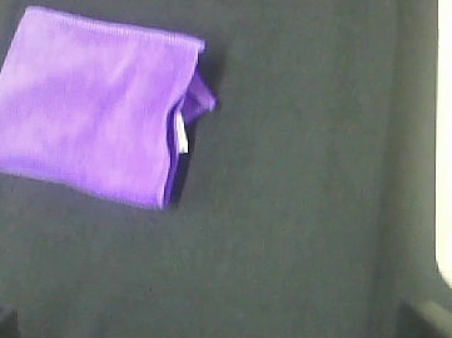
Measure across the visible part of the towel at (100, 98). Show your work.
True size ≈ 14.0 cm
Opposite edges: (79, 190), (118, 24)
Size in the image = √((118 − 79)² + (190 − 24)²) = 171 px
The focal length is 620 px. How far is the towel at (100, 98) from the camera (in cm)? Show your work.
Depth = focal length × true size / size in the image = 620 × 14.0 / 171 = 50.8 cm
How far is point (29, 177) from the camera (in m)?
0.520
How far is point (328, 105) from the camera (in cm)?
50.7
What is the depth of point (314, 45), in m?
0.520
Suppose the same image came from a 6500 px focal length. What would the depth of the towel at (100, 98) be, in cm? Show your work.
Depth = focal length × true size / size in the image = 6500 × 14.0 / 171 = 532.2 cm
